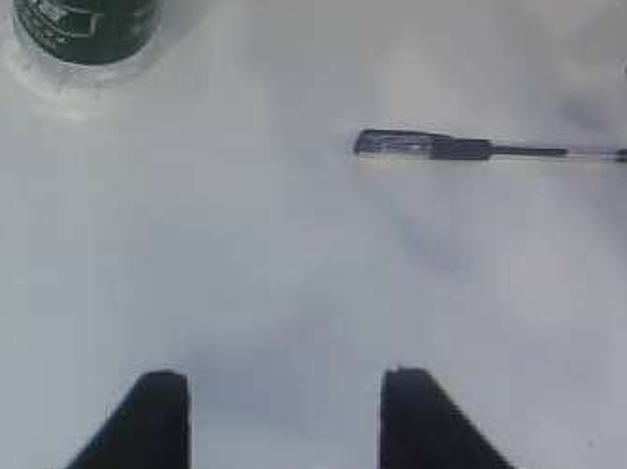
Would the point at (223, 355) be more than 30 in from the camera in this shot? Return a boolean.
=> False
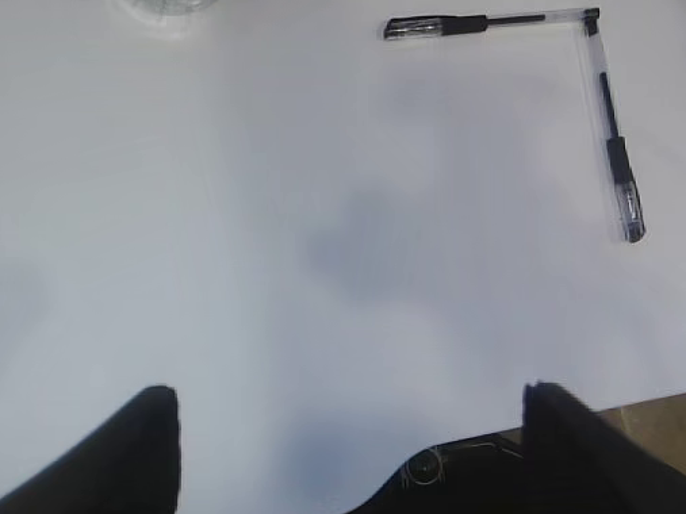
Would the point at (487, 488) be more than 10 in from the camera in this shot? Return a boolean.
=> True
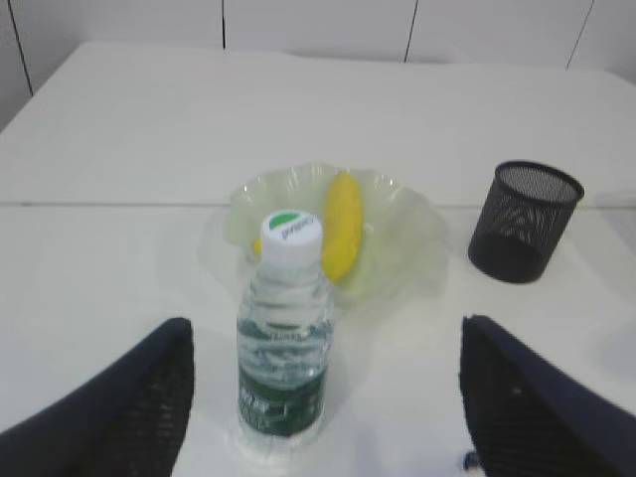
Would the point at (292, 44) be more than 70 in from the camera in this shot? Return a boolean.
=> False
